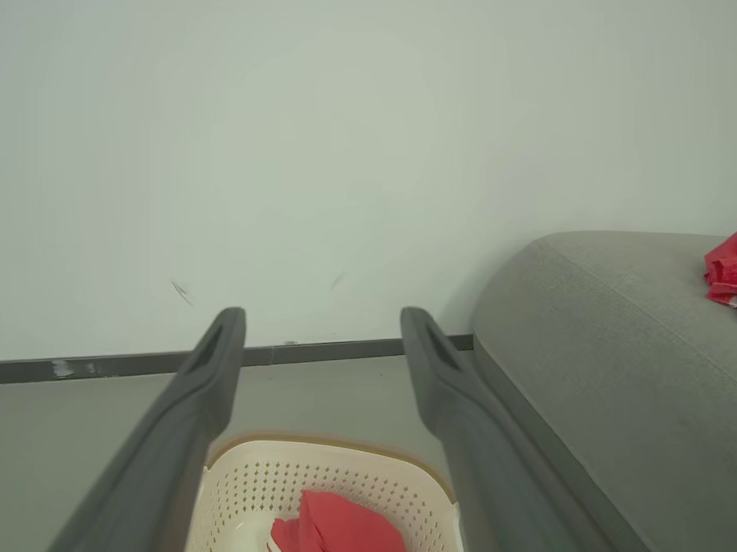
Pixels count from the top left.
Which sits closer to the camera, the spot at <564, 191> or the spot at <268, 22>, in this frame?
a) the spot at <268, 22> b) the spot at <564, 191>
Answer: a
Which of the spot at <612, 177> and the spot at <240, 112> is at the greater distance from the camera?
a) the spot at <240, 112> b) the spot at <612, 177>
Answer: b
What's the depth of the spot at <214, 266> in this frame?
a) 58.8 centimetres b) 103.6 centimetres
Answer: a
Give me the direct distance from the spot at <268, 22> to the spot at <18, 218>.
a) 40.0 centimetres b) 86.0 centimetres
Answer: a
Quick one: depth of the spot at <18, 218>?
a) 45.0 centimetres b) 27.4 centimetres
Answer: a
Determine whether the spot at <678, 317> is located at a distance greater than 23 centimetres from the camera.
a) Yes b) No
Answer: a
